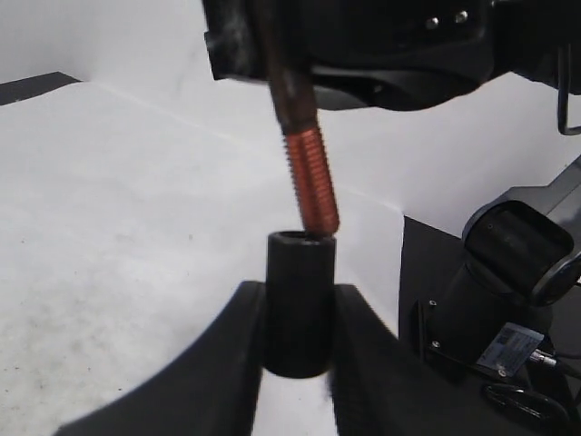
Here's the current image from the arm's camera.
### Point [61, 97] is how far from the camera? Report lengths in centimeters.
71.8 centimetres

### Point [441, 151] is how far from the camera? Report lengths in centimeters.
68.0 centimetres

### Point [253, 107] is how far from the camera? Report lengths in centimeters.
74.4 centimetres

